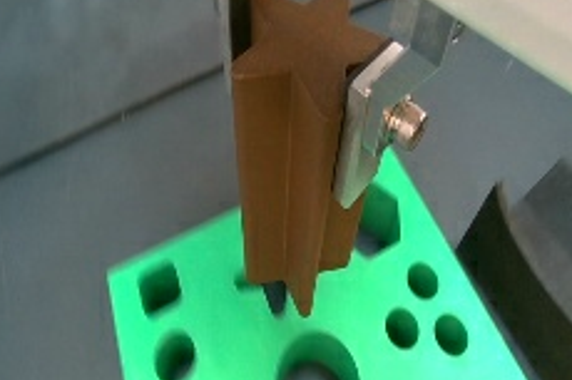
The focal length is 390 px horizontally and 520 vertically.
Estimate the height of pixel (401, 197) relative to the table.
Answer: Roughly 5.0 centimeters
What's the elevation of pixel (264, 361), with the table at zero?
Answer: Roughly 4.9 centimeters
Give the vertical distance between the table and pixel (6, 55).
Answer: Roughly 6.1 centimeters
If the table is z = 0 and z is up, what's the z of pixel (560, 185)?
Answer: Roughly 2.5 centimeters
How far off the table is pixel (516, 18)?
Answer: Roughly 25.6 centimeters
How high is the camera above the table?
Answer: Roughly 29.6 centimeters
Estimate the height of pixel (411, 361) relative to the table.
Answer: Roughly 4.9 centimeters
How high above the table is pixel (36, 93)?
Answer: Roughly 3.6 centimeters
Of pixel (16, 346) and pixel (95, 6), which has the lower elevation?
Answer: Pixel (16, 346)
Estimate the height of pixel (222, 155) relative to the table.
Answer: Roughly 0.0 centimeters
